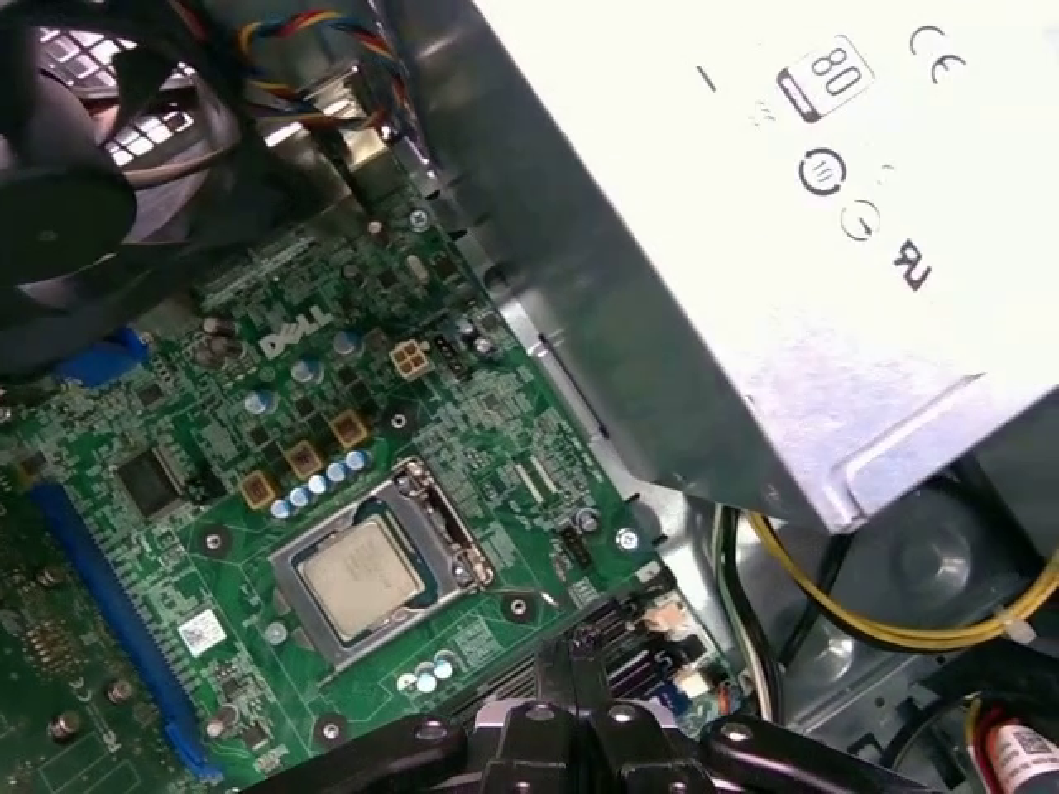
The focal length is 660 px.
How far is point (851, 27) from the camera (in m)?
0.09
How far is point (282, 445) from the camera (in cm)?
22.5
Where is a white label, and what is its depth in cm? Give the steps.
Location: (292, 331)
Edge pixels: (262, 352), (325, 312)
Size in the image = sqrt((325 - 262)**2 + (352 - 312)**2) = 75 px
True size ~ 2.6 cm
Distance from the camera = focal length * true size / size in the image = 660 * 2.6 / 75 = 22.9 cm
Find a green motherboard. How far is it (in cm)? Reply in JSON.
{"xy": [343, 500], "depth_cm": 22.3}
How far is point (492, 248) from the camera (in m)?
0.22
